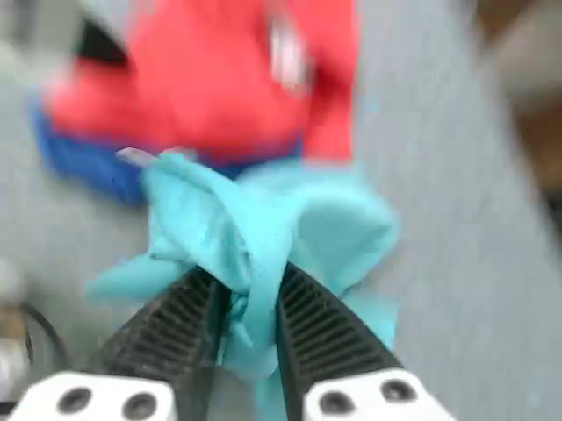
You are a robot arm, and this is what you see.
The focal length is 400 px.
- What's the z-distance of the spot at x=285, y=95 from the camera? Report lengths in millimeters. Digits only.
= 352
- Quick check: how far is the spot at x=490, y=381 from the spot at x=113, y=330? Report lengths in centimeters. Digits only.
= 34.9
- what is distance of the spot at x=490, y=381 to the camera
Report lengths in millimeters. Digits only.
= 386
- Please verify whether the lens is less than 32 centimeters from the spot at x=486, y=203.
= No
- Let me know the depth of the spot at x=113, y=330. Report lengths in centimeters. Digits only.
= 31.7
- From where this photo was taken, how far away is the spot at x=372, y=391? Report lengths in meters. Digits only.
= 0.074
